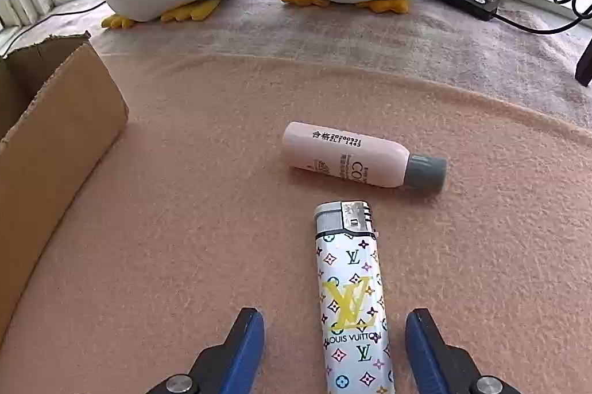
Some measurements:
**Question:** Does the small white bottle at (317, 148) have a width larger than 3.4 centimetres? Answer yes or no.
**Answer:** No

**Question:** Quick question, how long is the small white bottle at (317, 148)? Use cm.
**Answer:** Approx. 7.0 centimetres

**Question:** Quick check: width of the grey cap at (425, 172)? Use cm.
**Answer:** Approx. 1.7 centimetres

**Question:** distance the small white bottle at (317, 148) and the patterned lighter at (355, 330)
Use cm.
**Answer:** Approx. 7.6 centimetres

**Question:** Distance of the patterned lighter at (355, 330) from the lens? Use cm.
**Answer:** Approx. 11.5 centimetres

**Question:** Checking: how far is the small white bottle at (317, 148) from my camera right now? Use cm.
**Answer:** Approx. 14.7 centimetres

